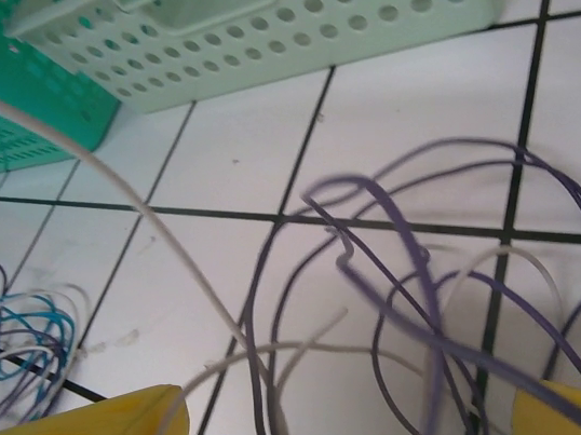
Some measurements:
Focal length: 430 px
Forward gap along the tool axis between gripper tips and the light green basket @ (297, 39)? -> Close to 16.2 cm.
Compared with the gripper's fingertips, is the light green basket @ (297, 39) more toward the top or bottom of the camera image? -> The light green basket @ (297, 39) is closer to the top edge than the gripper's fingertips.
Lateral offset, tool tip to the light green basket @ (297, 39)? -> 2.3 cm left to line up with the light green basket @ (297, 39).
